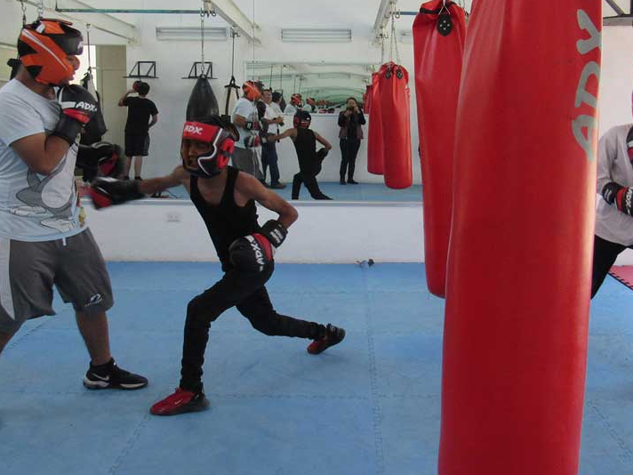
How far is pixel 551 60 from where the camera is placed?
126cm

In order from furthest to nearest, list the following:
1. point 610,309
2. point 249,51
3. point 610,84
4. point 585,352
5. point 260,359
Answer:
point 249,51 → point 610,84 → point 610,309 → point 260,359 → point 585,352

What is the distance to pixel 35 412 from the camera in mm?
3373

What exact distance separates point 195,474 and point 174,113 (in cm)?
540

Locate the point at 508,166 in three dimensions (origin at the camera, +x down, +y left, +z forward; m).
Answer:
(-0.14, -0.38, 1.29)

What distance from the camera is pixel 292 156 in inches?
290

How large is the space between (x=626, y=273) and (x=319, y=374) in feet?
12.3

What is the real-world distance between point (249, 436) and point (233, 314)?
75.9 inches

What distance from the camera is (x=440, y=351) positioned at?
4200 mm

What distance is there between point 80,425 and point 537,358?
253cm

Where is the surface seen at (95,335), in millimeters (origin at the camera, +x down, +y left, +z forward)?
(505, 1143, 3522)

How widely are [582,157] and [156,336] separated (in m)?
3.63

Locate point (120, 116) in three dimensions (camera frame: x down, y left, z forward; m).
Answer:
(-1.44, 2.31, 7.84)

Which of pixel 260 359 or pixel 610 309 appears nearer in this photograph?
pixel 260 359

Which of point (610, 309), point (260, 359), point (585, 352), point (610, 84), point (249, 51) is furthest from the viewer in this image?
point (249, 51)

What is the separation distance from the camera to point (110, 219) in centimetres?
662

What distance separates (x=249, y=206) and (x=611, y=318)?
302 centimetres

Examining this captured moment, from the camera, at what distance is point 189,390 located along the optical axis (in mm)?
3353

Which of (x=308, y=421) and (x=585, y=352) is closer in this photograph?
(x=585, y=352)

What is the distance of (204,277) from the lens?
6.02m

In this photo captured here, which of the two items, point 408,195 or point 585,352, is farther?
point 408,195

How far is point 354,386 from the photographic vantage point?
143 inches

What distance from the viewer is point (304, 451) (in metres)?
2.96
